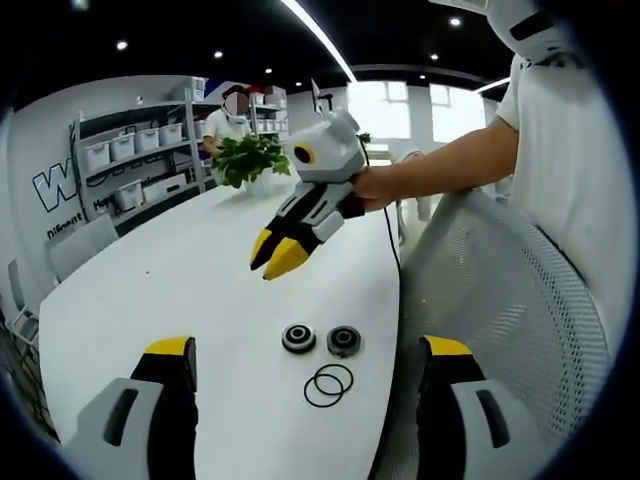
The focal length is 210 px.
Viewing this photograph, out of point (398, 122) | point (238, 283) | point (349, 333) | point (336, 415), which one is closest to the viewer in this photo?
point (336, 415)

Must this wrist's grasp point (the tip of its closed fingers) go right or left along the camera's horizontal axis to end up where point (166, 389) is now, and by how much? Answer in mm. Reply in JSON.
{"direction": "left", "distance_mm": 60}

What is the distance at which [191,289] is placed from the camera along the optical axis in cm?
37.2

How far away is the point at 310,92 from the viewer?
15.033ft

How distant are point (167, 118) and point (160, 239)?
2627 mm

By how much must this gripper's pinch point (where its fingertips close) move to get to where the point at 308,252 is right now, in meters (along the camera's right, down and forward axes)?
(-0.010, -0.050, 0.103)

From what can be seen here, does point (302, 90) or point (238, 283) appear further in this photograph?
point (302, 90)

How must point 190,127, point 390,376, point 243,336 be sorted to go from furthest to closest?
point 190,127, point 243,336, point 390,376

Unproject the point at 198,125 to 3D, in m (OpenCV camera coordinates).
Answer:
(-1.516, -1.541, 2.129)

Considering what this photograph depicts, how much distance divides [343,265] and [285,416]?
0.290 meters

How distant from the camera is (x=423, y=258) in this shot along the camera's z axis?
0.325 meters

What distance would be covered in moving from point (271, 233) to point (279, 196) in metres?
0.710

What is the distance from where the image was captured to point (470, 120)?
145.62 inches

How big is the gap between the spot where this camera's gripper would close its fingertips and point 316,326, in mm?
176

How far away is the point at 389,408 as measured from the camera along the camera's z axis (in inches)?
6.98

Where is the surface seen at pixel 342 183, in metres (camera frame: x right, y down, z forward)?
(0.030, -0.066, 0.221)

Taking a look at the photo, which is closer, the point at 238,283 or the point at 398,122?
the point at 238,283

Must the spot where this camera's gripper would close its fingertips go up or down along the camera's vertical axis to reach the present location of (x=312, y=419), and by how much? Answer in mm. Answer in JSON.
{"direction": "down", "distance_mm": 123}

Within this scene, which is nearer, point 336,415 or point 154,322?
point 336,415

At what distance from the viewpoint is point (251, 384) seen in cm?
20.3

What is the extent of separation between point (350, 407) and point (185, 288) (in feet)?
1.234

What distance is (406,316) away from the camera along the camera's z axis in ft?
0.970

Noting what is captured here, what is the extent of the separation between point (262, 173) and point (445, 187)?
79.8 centimetres

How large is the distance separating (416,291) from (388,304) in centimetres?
5.3

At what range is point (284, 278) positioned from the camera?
1.273ft

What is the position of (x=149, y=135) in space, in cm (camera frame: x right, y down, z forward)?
(-171.8, -112.6, 146.6)

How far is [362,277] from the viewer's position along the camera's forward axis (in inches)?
14.48
